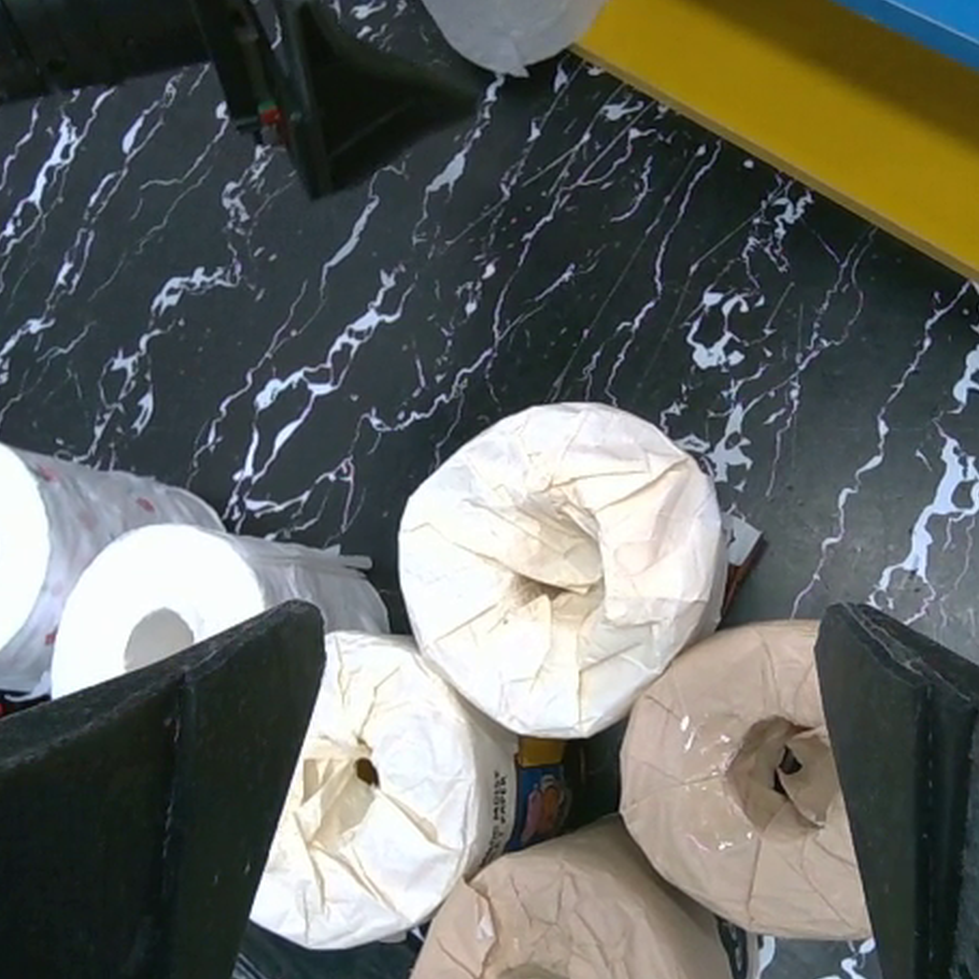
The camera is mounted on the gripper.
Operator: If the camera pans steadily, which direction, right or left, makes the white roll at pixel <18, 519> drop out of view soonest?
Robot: right
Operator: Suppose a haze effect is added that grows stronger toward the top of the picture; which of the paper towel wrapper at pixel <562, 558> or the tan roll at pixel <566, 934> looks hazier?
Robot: the paper towel wrapper
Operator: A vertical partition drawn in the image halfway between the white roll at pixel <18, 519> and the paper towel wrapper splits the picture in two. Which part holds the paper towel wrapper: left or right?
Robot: right
